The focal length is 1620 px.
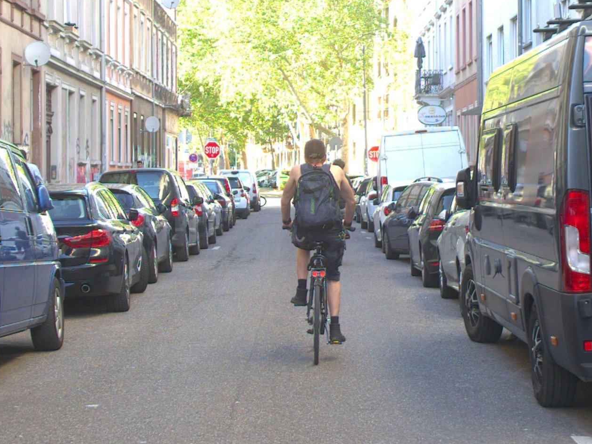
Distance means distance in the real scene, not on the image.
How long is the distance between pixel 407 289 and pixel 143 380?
9477mm

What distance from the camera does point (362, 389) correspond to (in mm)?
11362

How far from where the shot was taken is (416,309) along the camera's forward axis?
18.3 metres

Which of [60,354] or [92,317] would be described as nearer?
[60,354]

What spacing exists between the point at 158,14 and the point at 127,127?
10839 mm

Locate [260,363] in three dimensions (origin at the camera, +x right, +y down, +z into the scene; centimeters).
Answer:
(-29, 112, 1291)

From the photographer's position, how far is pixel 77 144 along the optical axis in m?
42.2

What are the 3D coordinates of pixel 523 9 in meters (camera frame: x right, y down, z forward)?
(6.14, -5.68, 43.38)

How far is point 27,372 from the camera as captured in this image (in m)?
12.8

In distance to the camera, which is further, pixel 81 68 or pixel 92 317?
pixel 81 68

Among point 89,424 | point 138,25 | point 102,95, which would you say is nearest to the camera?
point 89,424

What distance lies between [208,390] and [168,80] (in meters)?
56.7

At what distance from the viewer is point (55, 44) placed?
36.5 metres

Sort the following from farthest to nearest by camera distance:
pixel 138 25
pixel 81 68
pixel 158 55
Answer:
pixel 158 55 → pixel 138 25 → pixel 81 68

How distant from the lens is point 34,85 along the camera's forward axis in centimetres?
3631

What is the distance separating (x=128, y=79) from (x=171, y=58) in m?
16.7

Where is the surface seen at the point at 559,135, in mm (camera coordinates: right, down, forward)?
(1592, -518, 9735)

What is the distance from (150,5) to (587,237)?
5244 cm

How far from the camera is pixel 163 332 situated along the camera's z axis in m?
15.8

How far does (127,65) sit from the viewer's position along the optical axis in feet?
174

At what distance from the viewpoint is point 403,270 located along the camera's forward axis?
84.7 ft

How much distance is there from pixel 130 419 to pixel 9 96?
24.4m

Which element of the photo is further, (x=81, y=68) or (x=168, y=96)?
(x=168, y=96)
